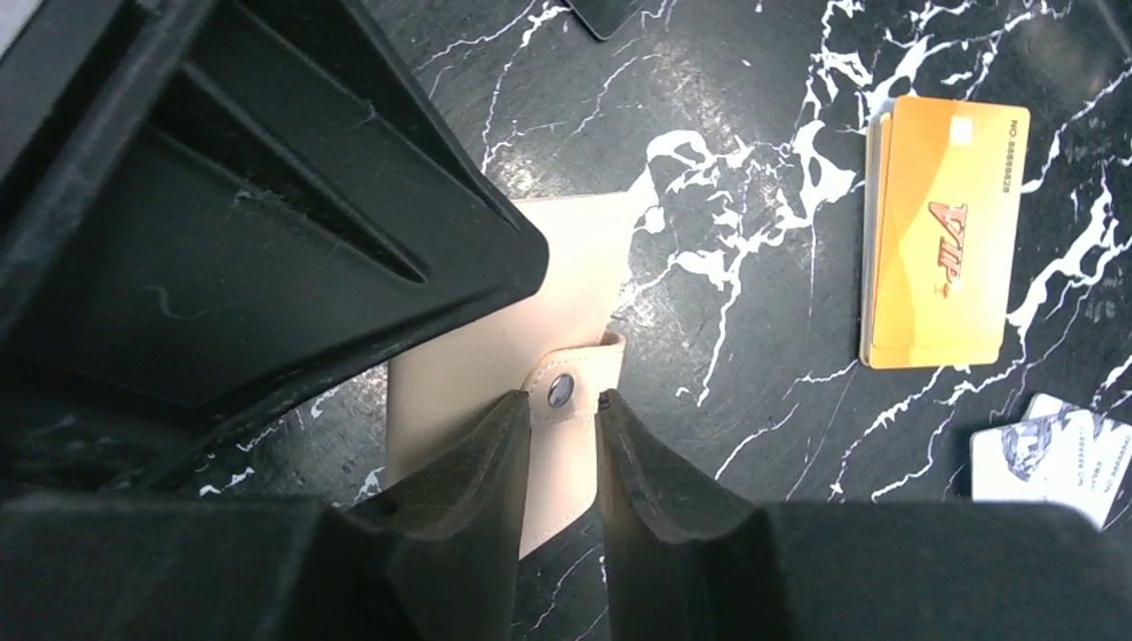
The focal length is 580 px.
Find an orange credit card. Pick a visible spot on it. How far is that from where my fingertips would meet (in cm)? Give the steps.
Where the fingertips would meet: pixel (559, 400), depth ≈ 14.9 cm
Orange credit card: pixel (945, 163), depth ≈ 19.8 cm
Forward = object depth - fingertip depth = 19.8 - 14.9 = 4.9 cm
Right of the fingertips ≈ 13.3 cm
Down from the fingertips ≈ -7.5 cm
Straight-line distance = √(forward² + right² + down²) = √(4.9² + 13.3² + (-7.5)²) = 16.0 cm
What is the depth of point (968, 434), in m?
0.221
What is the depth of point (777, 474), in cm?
20.8
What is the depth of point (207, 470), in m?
0.174
